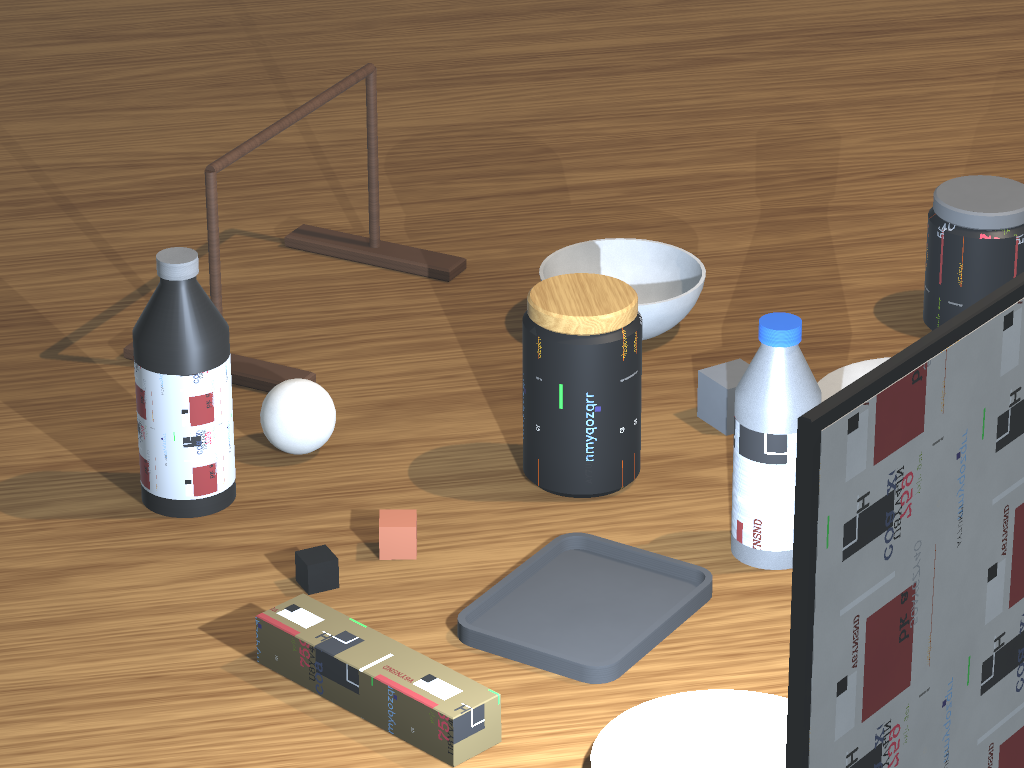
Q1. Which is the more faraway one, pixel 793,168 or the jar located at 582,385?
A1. pixel 793,168

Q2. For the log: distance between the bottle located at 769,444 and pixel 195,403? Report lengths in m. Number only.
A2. 0.41

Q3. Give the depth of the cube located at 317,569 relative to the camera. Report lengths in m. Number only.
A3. 2.47

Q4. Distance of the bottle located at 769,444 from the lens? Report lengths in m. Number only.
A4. 2.47

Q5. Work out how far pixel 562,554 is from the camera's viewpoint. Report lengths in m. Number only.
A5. 2.52

